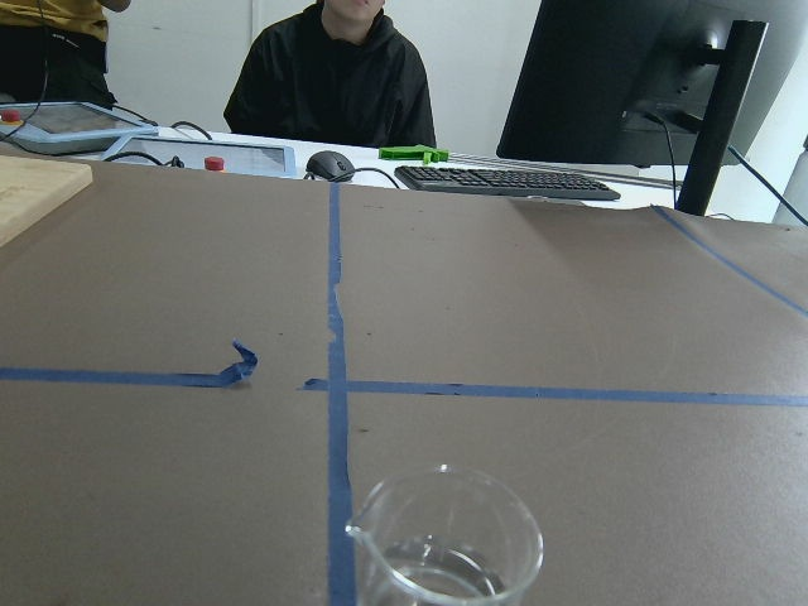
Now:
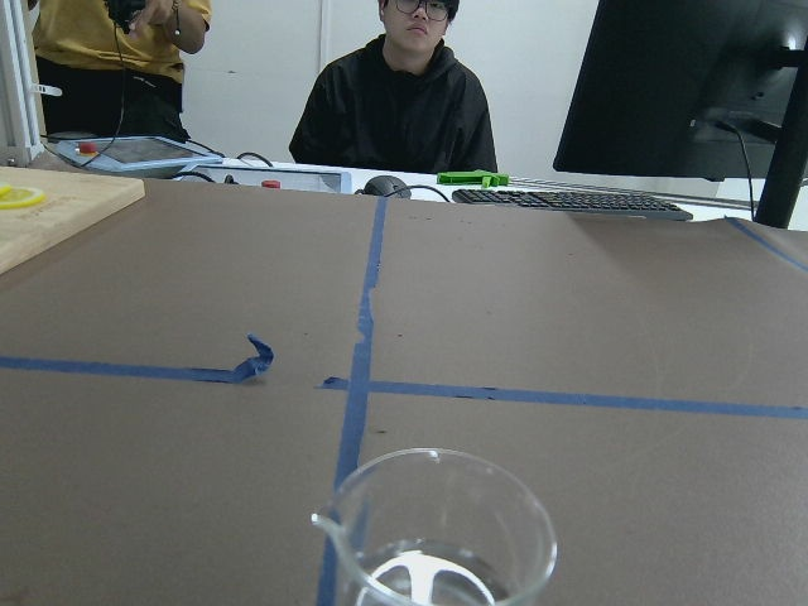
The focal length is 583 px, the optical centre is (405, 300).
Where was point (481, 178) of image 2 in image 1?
[422, 154]
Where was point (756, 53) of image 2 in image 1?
[683, 50]
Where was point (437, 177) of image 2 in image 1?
[378, 151]
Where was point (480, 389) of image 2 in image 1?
[446, 385]
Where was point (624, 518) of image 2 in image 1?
[576, 500]
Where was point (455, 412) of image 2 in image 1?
[426, 408]
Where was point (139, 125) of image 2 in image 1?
[63, 89]
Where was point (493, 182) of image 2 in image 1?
[433, 158]
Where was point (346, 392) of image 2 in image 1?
[327, 392]
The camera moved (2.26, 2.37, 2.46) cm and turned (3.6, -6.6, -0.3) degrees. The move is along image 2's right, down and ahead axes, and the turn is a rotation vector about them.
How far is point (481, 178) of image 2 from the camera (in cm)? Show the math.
Match in image 1: (422, 154)
Lens distortion: small
Without the rotation = (422, 154) rotated by (-3.6, 6.6, 0.3) degrees = (490, 191)
Disparity in y = 191 - 178 = 13 px
Pixels from centre = 191 - 300 = -109 px
Depth = (focal length * move down - pixels from centre * move ahead) / disparity = (583 * 2.37 - (-109) * 2.46) / 13 = (1381.71 - (-268.14)) / 13 = 1649.85 / 13 = 126.9 cm
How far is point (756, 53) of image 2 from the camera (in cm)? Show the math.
Match in image 1: (683, 50)
Lens distortion: small
Without the rotation = (683, 50) rotated by (-3.6, 6.6, 0.3) degrees = (763, 80)
Disparity in y = 80 - 53 = 27 px
Pixels from centre = 80 - 300 = -220 px
Depth = (focal length * move down - pixels from centre * move ahead) / disparity = (583 * 2.37 - (-220) * 2.46) / 27 = (1381.71 - (-541.2)) / 27 = 1922.91 / 27 = 71.2 cm
